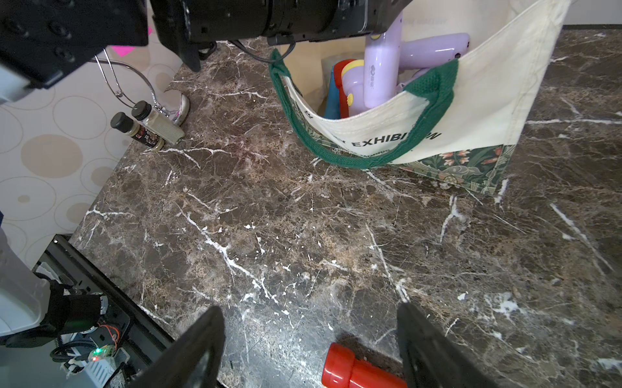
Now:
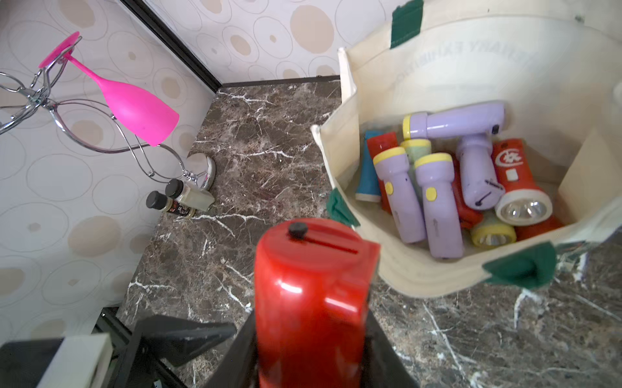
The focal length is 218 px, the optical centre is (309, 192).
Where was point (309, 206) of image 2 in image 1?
[276, 141]
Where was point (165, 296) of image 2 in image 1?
[122, 222]
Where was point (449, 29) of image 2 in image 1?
out of view
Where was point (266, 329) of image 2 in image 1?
moved
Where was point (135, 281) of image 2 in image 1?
[93, 209]
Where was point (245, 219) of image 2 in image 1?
[212, 152]
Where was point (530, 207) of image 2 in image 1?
hidden
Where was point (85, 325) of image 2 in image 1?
[33, 247]
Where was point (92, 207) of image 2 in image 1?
[51, 123]
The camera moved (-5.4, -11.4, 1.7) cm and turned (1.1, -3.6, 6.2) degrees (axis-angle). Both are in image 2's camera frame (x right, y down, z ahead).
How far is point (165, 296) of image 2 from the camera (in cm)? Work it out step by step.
Same point in image 1: (122, 222)
Lens distortion: small, but non-square pixels can throw off triangulation
Estimated depth ~ 53.8 cm
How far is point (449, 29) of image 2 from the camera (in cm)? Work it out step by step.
Same point in image 1: out of view, so can't triangulate
Estimated depth ~ 25.9 cm
